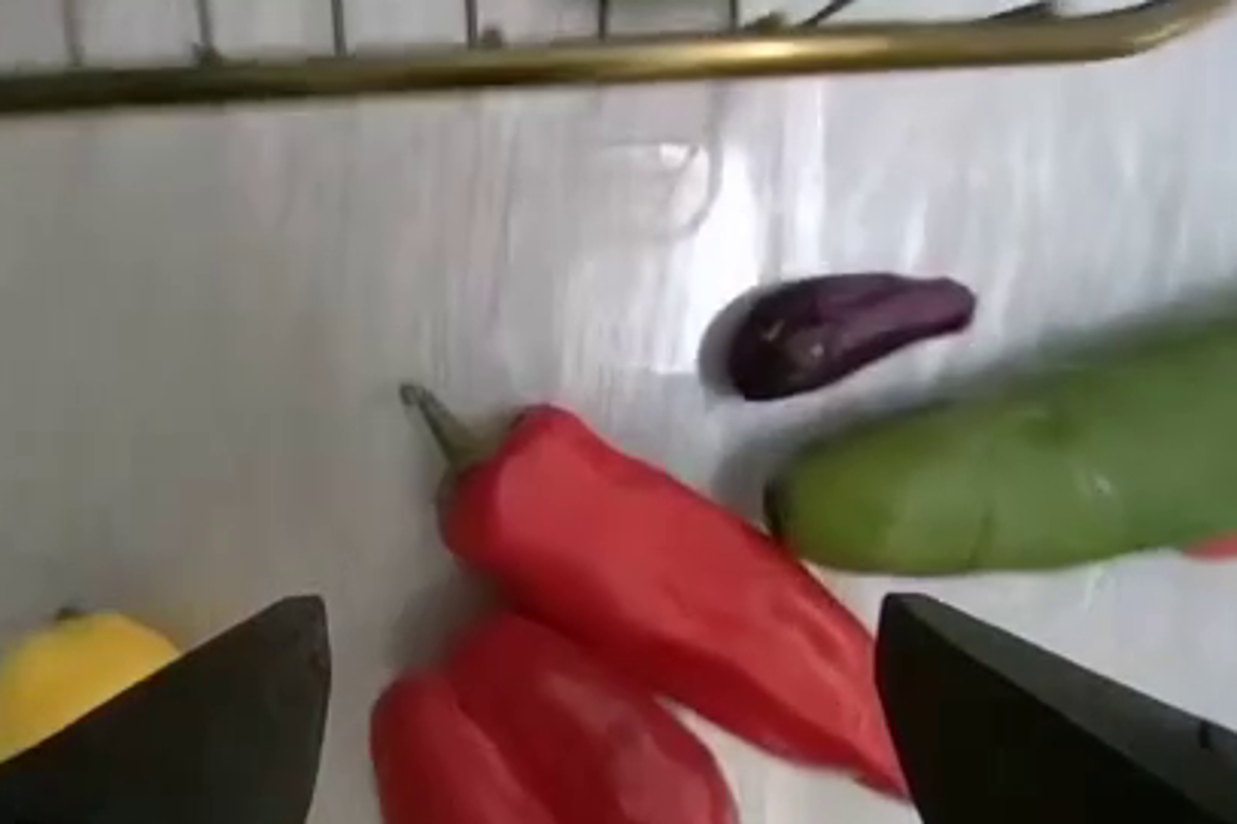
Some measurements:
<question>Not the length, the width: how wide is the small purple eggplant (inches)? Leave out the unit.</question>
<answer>0.8</answer>
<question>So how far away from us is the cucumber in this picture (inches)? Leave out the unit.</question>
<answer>7.8</answer>
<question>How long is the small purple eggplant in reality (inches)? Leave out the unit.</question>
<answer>2.0</answer>
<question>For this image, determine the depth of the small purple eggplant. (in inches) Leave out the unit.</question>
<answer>8.1</answer>
